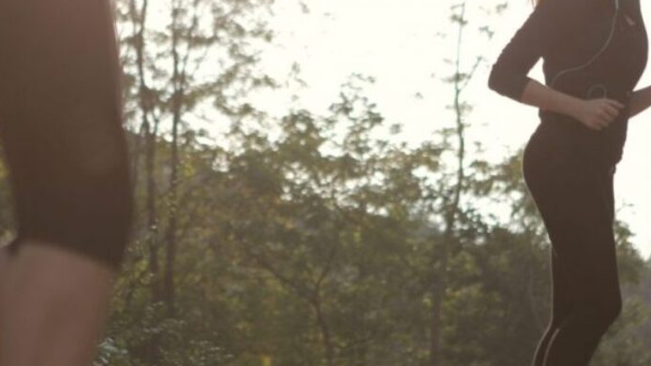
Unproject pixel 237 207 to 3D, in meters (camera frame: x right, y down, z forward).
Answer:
(-2.40, 0.66, 49.13)

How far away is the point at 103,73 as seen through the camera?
2584 mm

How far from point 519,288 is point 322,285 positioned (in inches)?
230

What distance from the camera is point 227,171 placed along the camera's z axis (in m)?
47.6

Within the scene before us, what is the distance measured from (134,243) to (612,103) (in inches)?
758

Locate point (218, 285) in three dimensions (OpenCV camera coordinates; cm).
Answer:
(-298, 285, 5040)

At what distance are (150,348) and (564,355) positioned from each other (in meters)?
19.4

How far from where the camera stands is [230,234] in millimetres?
49491

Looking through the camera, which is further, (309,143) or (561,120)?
(309,143)

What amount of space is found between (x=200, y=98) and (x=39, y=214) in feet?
131

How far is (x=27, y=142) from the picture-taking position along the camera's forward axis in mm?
2544

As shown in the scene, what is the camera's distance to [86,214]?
8.32ft

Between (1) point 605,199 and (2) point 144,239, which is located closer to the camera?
(1) point 605,199

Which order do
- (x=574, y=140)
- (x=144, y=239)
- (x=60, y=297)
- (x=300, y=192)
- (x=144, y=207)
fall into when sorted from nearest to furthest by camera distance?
(x=60, y=297), (x=574, y=140), (x=144, y=239), (x=144, y=207), (x=300, y=192)

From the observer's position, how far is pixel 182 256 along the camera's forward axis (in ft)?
161

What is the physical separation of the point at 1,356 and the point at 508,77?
3.49 meters

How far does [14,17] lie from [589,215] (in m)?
3.32

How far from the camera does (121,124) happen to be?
261cm

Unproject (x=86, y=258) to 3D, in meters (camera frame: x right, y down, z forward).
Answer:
(-0.33, 0.11, 2.52)

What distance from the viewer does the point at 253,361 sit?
5344cm

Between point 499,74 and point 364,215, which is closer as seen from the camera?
point 499,74

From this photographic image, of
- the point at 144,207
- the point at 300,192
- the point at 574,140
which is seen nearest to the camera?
the point at 574,140

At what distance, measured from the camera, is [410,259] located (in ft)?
176
